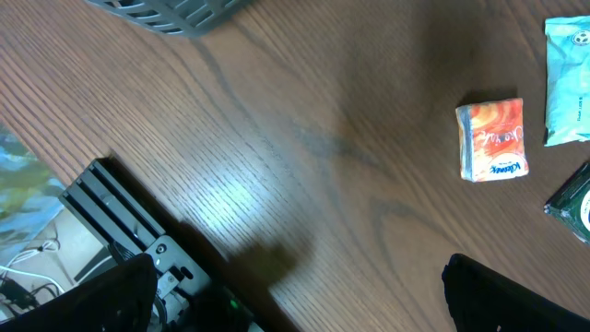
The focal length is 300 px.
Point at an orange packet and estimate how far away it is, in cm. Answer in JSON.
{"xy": [490, 120], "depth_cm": 26.9}
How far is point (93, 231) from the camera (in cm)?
31.3
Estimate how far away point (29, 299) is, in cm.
33.7
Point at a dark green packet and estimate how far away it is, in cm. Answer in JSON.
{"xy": [568, 203], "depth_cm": 28.7}
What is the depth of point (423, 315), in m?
0.319
